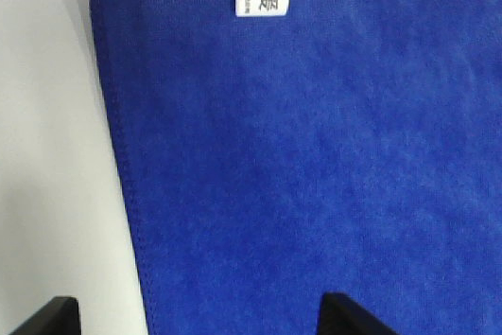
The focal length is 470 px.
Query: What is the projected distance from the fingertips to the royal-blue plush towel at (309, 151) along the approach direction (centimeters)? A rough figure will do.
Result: ~12 cm
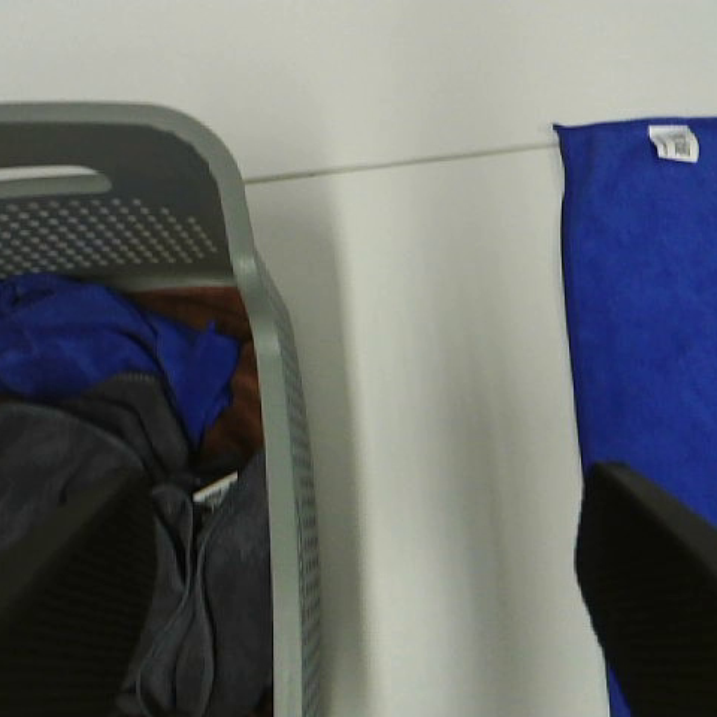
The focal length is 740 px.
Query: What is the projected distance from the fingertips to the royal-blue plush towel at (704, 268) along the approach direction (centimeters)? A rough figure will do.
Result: ~34 cm
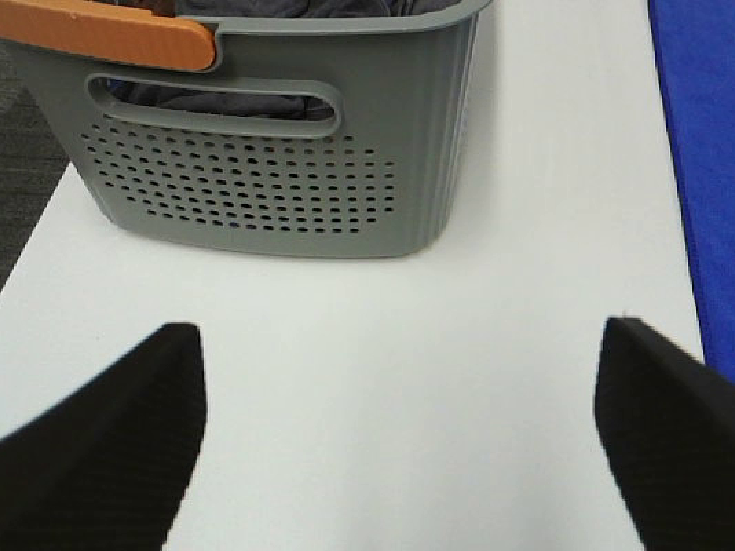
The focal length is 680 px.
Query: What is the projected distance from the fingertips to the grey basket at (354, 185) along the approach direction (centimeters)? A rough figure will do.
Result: ~24 cm
